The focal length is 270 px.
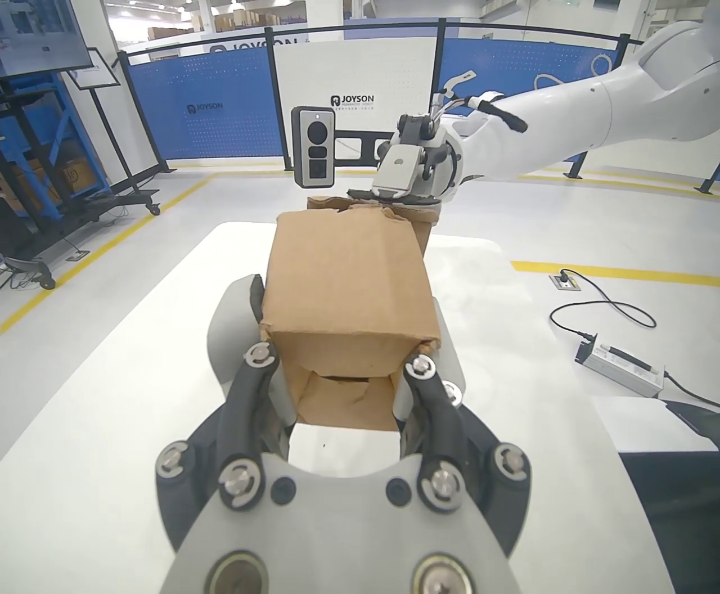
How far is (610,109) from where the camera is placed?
0.240 m

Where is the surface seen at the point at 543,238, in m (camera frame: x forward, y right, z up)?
(1.712, 1.309, 0.417)

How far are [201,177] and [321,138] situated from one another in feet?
10.479

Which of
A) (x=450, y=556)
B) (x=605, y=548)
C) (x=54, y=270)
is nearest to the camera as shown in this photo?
(x=450, y=556)

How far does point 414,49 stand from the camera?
6.769 ft

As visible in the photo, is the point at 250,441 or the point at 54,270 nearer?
the point at 250,441

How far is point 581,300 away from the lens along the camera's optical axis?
4.161 feet

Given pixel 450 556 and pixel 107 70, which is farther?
pixel 107 70

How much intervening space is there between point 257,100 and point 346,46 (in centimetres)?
93.7

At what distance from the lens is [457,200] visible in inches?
86.89

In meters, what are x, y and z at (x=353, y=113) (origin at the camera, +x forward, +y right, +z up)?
(2.452, 0.091, 1.755)

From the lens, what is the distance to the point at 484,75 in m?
2.110

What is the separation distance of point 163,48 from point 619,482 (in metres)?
3.881

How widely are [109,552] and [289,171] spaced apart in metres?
3.115

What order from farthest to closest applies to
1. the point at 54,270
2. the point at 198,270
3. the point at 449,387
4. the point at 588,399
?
1. the point at 54,270
2. the point at 198,270
3. the point at 588,399
4. the point at 449,387

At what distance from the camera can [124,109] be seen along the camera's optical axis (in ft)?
8.015

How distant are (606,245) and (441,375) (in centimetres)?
226.4

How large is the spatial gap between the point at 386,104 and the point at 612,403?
8.905 feet

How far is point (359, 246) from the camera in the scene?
115 mm

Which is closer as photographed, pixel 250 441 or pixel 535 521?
pixel 250 441

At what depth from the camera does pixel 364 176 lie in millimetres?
2583

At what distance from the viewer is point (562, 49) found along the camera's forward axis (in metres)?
1.897

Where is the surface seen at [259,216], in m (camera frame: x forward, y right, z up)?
(2.033, -0.644, 0.654)
